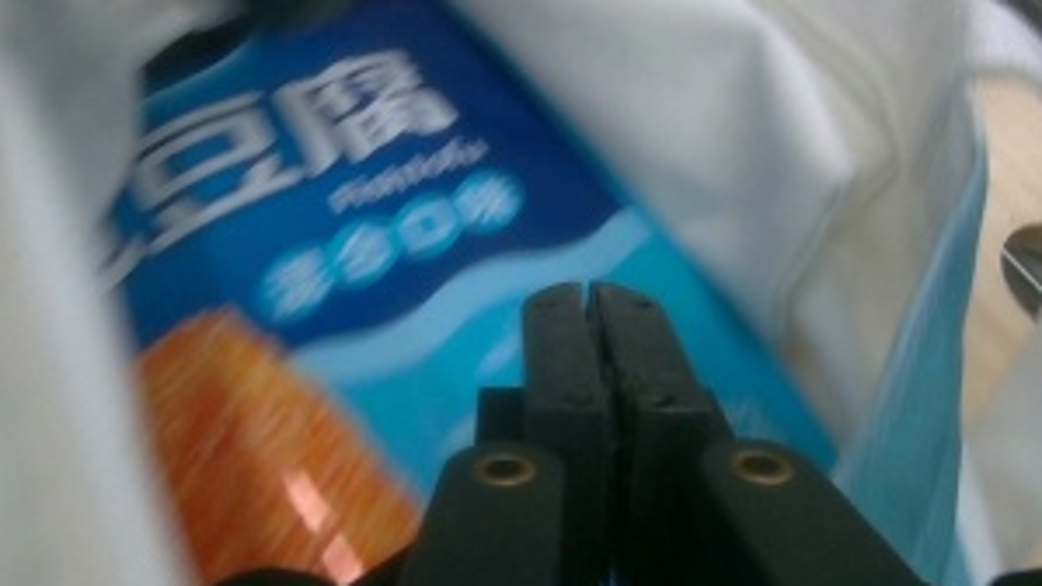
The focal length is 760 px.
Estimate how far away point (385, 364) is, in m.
0.15
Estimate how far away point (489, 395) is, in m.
0.09
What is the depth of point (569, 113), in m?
0.19
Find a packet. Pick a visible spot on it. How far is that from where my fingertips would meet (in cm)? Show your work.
Where the fingertips would meet: at (574, 336), depth ≈ 11.2 cm
Packet: at (364, 197), depth ≈ 17.5 cm
Forward = object depth − fingertip depth = 17.5 − 11.2 = 6.3 cm
Right of the fingertips ≈ -4.3 cm
Down from the fingertips ≈ -2.8 cm
Distance = √(forward² + right² + down²) = √(6.3² + (-4.3)² + (-2.8)²) = 8.1 cm
